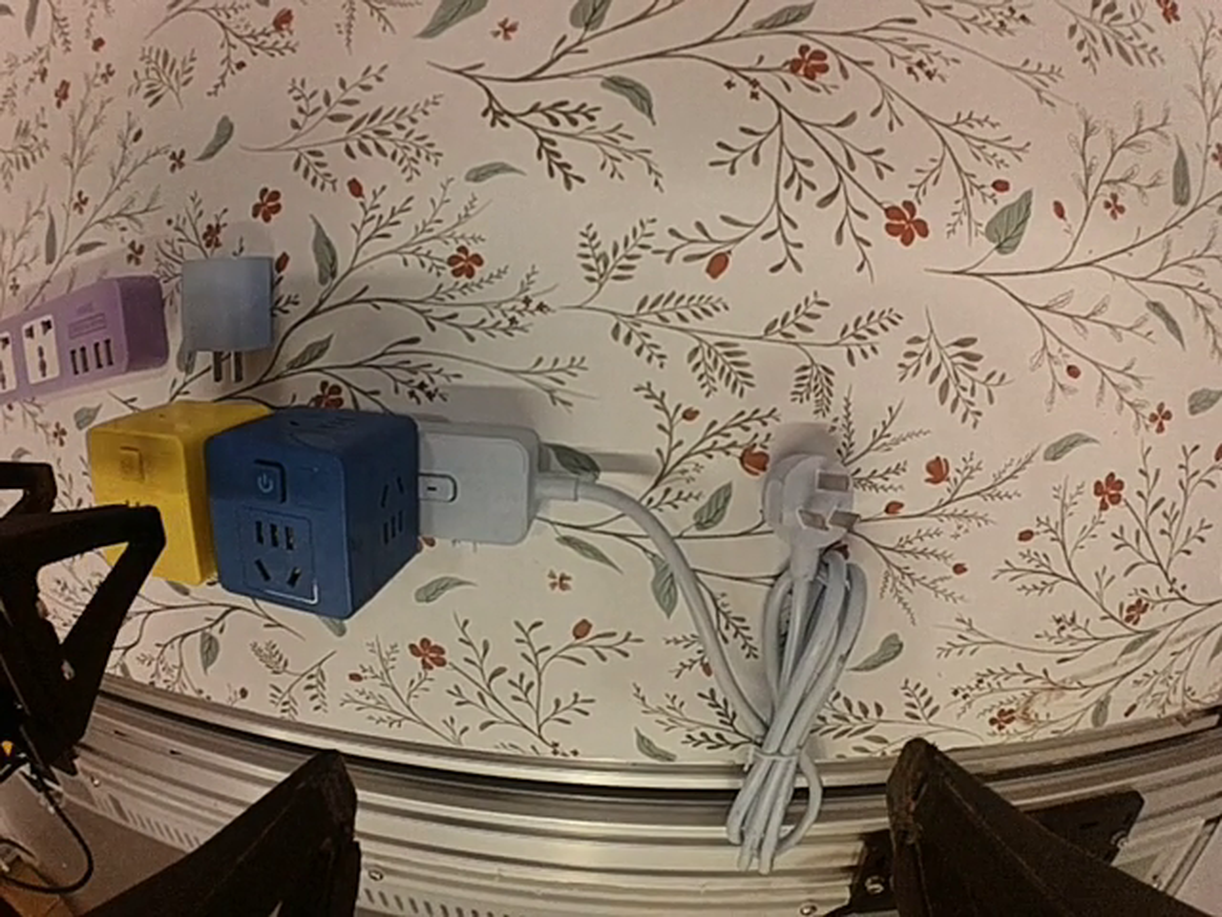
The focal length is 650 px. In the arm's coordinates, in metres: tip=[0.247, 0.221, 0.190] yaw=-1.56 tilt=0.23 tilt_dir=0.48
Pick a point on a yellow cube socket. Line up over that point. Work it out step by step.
Yellow cube socket: at (146, 457)
Where the gripper would land: (663, 484)
Gap right in the image ≈ -0.183 m
Gap up in the image ≈ 0.032 m
Image right, in the arm's axes = (cos(yaw), sin(yaw)) = (cos(-1.56), sin(-1.56)) = (0.011, -1.000)
Image up, in the arm's axes = (-sin(yaw), cos(yaw)) = (1.000, 0.011)
Move = gap right × image right + gap up × image up = -0.183 × (0.011, -1.000) + 0.032 × (1.000, 0.011) = (0.030, 0.183) m
Goal = tip + move = (0.247, 0.221) + (0.030, 0.183) = (0.277, 0.404) m
Length of the move = √(0.030² + 0.183²) = 0.185 m
Lined up before the move (within 0.02 m)? 0.185 ≥ 0.02, so no
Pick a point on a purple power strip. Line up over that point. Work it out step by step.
Purple power strip: at (100, 333)
Where the gripper would land: (663, 484)
Gap right in the image ≈ -0.269 m
Gap up in the image ≈ 0.083 m
Image right, in the arm's axes = (cos(yaw), sin(yaw)) = (cos(-1.56), sin(-1.56)) = (0.011, -1.000)
Image up, in the arm's axes = (-sin(yaw), cos(yaw)) = (1.000, 0.011)
Move = gap right × image right + gap up × image up = -0.269 × (0.011, -1.000) + 0.083 × (1.000, 0.011) = (0.080, 0.270) m
Goal = tip + move = (0.247, 0.221) + (0.080, 0.270) = (0.327, 0.491) m
Length of the move = √(0.080² + 0.270²) = 0.282 m
Lined up before the move (within 0.02 m)? 0.282 ≥ 0.02, so no
